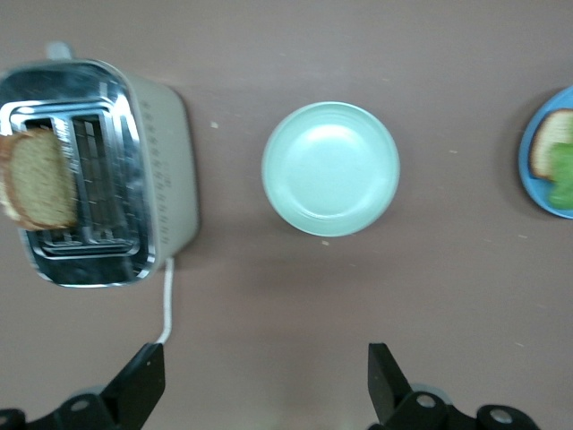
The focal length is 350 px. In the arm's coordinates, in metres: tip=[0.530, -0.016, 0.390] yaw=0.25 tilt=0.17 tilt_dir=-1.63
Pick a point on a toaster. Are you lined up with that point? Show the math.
Toaster: at (118, 123)
Where the gripper would land: (295, 196)
Offset right in the image ≈ -0.177 m
Offset up in the image ≈ 0.112 m
Image right, in the arm's axes = (cos(yaw), sin(yaw)) = (cos(0.25), sin(0.25)) = (0.969, 0.247)
Image up, in the arm's axes = (-sin(yaw), cos(yaw)) = (-0.247, 0.969)
Move = offset right × image right + offset up × image up = -0.177 × (0.969, 0.247) + 0.112 × (-0.247, 0.969) = (-0.199, 0.065) m
New position = tip + move = (0.530, -0.016) + (-0.199, 0.065) = (0.331, 0.049) m
Length of the move = √((-0.199)² + 0.065²) = 0.209 m
Lined up (within 0.02 m)? 0.209 ≥ 0.02, so no
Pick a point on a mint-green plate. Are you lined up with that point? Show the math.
Mint-green plate: at (331, 163)
Where the gripper would land: (295, 196)
Offset right in the image ≈ 0.057 m
Offset up in the image ≈ 0.052 m
Image right, in the arm's axes = (cos(yaw), sin(yaw)) = (cos(0.25), sin(0.25)) = (0.969, 0.247)
Image up, in the arm's axes = (-sin(yaw), cos(yaw)) = (-0.247, 0.969)
Move = offset right × image right + offset up × image up = 0.057 × (0.969, 0.247) + 0.052 × (-0.247, 0.969) = (0.042, 0.064) m
New position = tip + move = (0.530, -0.016) + (0.042, 0.064) = (0.572, 0.048) m
Length of the move = √(0.042² + 0.064²) = 0.077 m
Lined up (within 0.02 m)? 0.077 ≥ 0.02, so no
